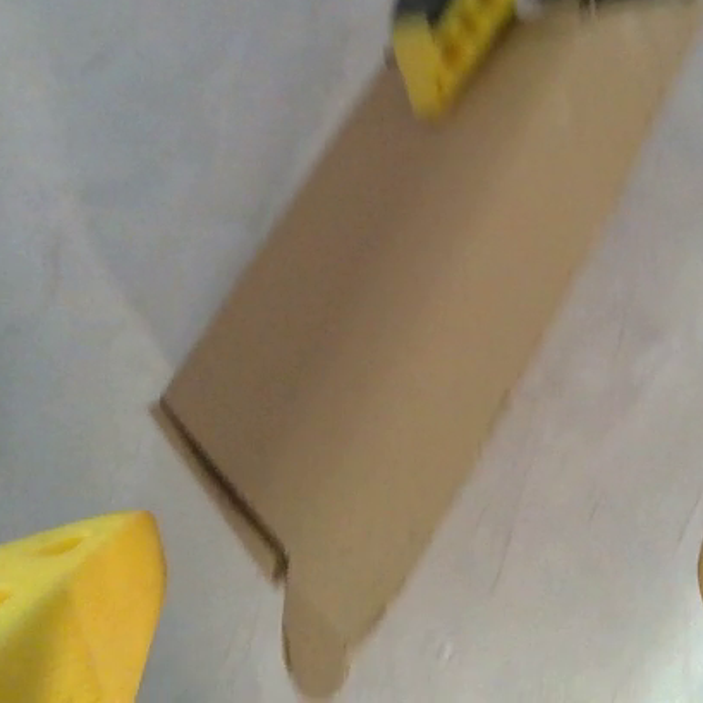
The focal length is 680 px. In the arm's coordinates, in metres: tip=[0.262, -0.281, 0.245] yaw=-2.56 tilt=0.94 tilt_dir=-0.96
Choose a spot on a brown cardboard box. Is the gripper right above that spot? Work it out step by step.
Brown cardboard box: pixel (444, 277)
Spot straight below the gripper: (447, 615)
Gap right in the picture ~ 0.003 m
Gap up in the picture ~ 0.087 m
Picture right, in the arm's axes = (cos(yaw), sin(yaw)) = (cos(-2.56), sin(-2.56)) = (-0.836, -0.549)
Picture up, in the arm's axes = (-sin(yaw), cos(yaw)) = (0.549, -0.836)
Move = gap right * picture right + gap up * picture up = 0.003 * (-0.836, -0.549) + 0.087 * (0.549, -0.836) = (0.045, -0.074) m
New position = tip + move = (0.262, -0.281) + (0.045, -0.074) = (0.307, -0.355) m
Length of the move = sqrt(0.045**2 + (-0.074)**2) = 0.087 m
Lined up (within 0.02 m)? 0.087 >= 0.02, so no
